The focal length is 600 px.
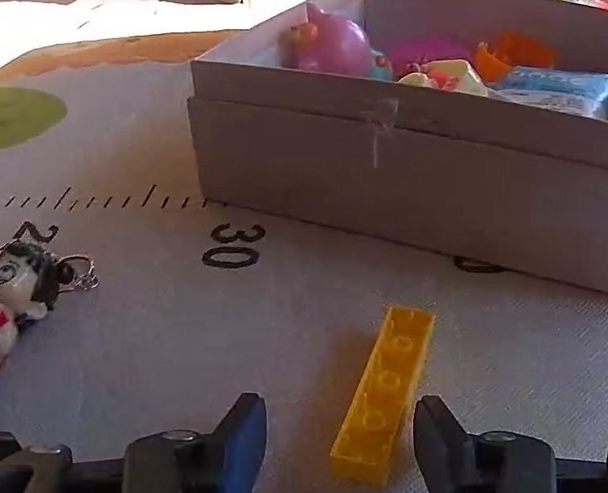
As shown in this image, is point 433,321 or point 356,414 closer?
point 356,414

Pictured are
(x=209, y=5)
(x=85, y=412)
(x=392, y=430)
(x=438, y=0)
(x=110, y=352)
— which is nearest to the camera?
(x=392, y=430)

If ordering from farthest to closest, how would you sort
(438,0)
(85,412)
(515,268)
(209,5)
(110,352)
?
(209,5)
(438,0)
(515,268)
(110,352)
(85,412)

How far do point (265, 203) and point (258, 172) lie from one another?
1.5cm

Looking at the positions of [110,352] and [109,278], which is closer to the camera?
[110,352]

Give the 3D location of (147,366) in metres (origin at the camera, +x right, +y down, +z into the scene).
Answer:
(-0.053, 0.040, 0.198)

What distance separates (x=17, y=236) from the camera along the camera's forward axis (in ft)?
0.875

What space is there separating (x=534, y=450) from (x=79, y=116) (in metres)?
0.366

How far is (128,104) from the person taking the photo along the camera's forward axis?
0.388 m

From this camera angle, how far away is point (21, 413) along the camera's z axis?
0.181 meters

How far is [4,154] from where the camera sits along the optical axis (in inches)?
13.48

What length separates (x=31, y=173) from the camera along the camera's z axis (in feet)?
1.043

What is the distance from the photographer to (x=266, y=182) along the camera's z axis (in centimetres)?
25.8

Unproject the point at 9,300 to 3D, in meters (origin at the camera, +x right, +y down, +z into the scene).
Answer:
(-0.107, 0.019, 0.200)

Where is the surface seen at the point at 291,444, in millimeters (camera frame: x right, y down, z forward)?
(-4, 57, 170)

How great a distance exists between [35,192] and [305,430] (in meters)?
0.209

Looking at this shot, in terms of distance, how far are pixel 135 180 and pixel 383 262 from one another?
140mm

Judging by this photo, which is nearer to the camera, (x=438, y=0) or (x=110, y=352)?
(x=110, y=352)

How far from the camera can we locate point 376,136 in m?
0.220

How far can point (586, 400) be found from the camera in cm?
17.3

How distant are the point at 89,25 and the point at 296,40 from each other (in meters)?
0.778

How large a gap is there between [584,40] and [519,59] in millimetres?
44

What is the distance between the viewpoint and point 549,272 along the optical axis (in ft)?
0.715
